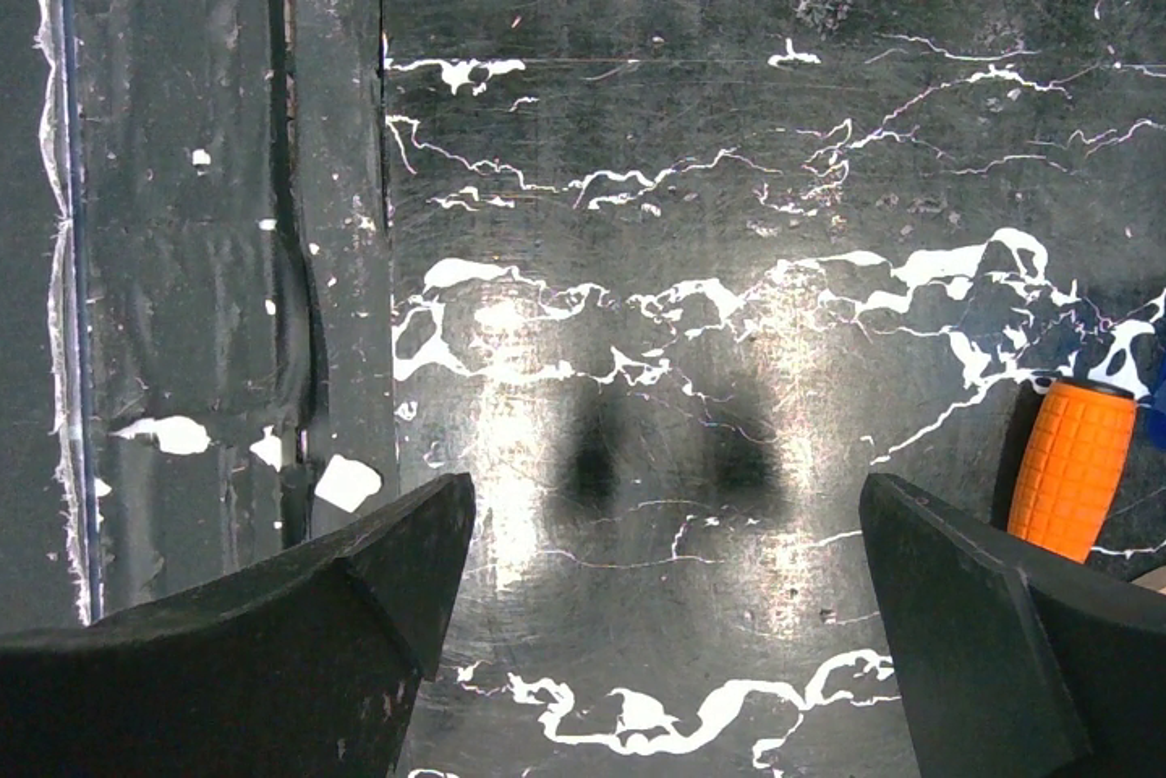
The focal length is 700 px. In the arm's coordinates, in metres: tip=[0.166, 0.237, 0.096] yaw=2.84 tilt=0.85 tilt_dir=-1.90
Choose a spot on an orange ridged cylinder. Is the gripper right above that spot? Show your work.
Orange ridged cylinder: pixel (1080, 436)
Spot straight below the gripper: (658, 448)
Error right in the image ≈ 0.125 m
Error up in the image ≈ 0.004 m
Image right, in the arm's axes = (cos(yaw), sin(yaw)) = (cos(2.84), sin(2.84)) = (-0.955, 0.297)
Image up, in the arm's axes = (-sin(yaw), cos(yaw)) = (-0.297, -0.955)
Move = error right × image right + error up × image up = 0.125 × (-0.955, 0.297) + 0.004 × (-0.297, -0.955) = (-0.121, 0.033) m
Target = tip + move = (0.166, 0.237) + (-0.121, 0.033) = (0.045, 0.270) m
Length of the move = √((-0.121)² + 0.033²) = 0.125 m
Lined up (within 0.02 m)? 0.125 ≥ 0.02, so no
